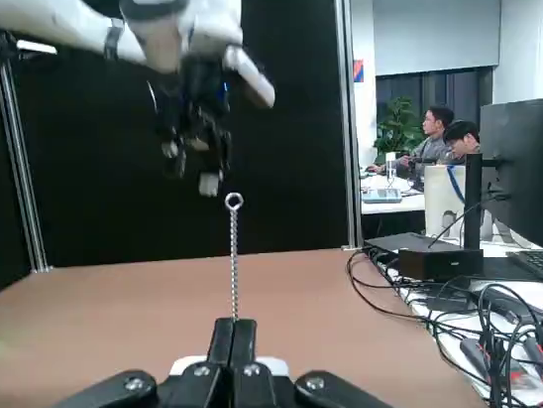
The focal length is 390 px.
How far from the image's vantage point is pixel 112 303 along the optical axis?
40.35 inches

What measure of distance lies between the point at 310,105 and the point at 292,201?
323mm

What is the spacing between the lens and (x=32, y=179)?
1299mm

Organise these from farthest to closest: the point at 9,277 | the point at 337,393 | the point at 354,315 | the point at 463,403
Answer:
the point at 9,277 → the point at 354,315 → the point at 463,403 → the point at 337,393

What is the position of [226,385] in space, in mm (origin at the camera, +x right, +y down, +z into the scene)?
(-14, 56, 117)

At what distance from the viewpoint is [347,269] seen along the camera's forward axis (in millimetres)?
1151

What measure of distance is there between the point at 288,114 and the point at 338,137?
18.2 cm

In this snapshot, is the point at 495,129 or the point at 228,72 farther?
the point at 495,129

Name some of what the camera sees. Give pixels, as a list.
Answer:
- test tube brush (232, 252)

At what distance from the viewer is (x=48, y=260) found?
1.35 metres

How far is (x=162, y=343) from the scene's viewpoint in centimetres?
79.4

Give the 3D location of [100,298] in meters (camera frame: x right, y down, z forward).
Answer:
(-0.482, 0.266, 1.063)

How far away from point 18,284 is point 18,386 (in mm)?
665

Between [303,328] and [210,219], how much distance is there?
62.1cm

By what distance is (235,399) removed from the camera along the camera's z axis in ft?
0.31

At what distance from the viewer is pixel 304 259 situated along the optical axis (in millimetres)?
1264

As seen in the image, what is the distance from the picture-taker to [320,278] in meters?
1.10

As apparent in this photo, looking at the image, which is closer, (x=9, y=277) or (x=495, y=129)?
(x=495, y=129)
